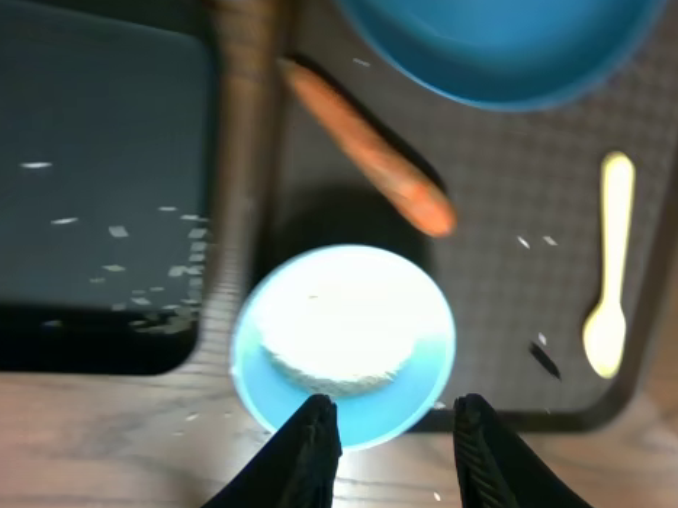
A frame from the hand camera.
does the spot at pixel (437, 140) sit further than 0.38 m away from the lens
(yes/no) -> No.
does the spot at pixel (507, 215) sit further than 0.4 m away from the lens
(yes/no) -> No.
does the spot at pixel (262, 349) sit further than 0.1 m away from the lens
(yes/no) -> Yes.
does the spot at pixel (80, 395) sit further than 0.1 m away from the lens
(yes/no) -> Yes.
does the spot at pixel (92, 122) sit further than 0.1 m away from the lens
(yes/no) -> Yes.
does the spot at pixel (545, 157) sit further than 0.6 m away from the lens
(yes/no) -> No.
